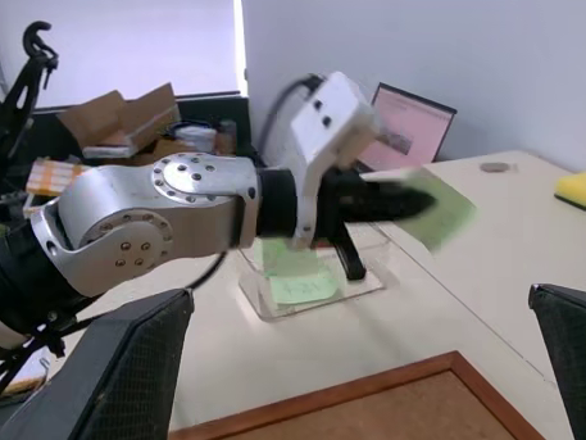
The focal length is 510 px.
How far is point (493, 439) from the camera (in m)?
0.34
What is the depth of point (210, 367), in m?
0.42
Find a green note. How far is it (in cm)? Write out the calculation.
Location: (434, 226)
Edges: (410, 233), (449, 185)
Size in the image = sqrt((449 - 410)^2 + (233 - 185)^2) = 62 px
Real size: about 4.8 cm
Distance from the camera = focal length * real size / size in the image = 510 * 4.8 / 62 = 39.5 cm
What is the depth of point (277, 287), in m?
0.52
